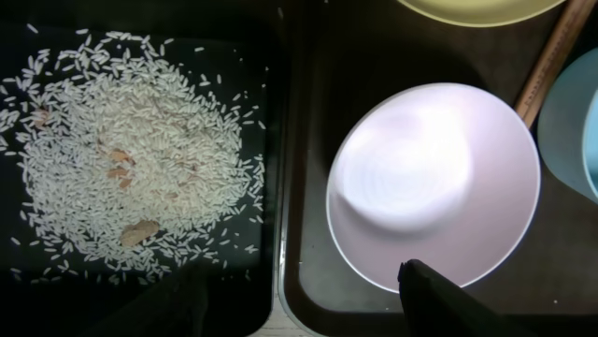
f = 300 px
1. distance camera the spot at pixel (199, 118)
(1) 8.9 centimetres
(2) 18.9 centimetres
(2) 18.9 centimetres
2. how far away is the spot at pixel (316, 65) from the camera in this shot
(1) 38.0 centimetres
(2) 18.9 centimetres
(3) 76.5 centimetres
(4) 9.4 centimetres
(2) 18.9 centimetres
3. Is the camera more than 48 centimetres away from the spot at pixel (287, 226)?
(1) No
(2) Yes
(1) No
